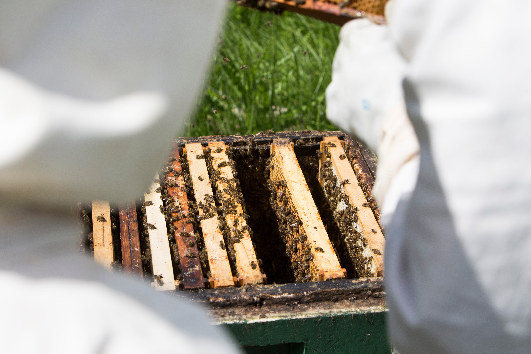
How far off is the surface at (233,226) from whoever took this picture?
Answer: 91.2 centimeters
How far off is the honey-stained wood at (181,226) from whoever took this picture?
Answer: 89.5 centimeters
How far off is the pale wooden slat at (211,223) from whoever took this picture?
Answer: 91.0 centimeters
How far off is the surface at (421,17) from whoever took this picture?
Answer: 50.9 centimeters
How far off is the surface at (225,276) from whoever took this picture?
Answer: 81.9 centimeters
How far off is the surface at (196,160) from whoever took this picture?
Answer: 102.5 centimeters
